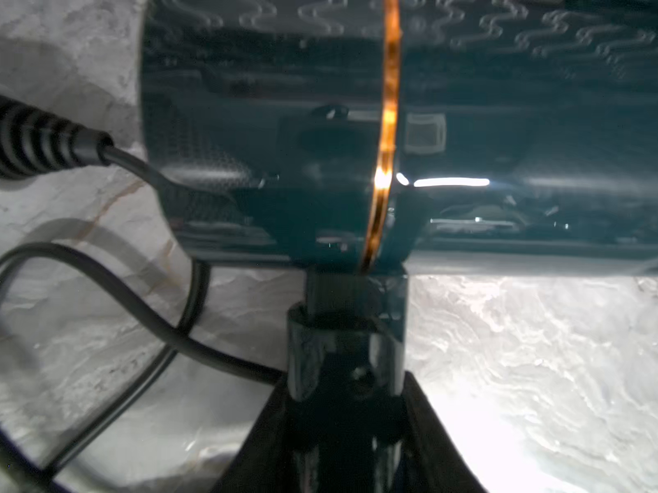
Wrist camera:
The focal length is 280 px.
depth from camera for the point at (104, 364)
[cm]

roughly 10.8 cm

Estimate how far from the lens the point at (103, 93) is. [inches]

roughly 4.3 in

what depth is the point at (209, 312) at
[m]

roughly 0.107 m

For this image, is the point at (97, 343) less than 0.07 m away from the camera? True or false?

false

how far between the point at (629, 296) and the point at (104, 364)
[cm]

roughly 20.7 cm

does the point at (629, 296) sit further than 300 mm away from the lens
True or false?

false

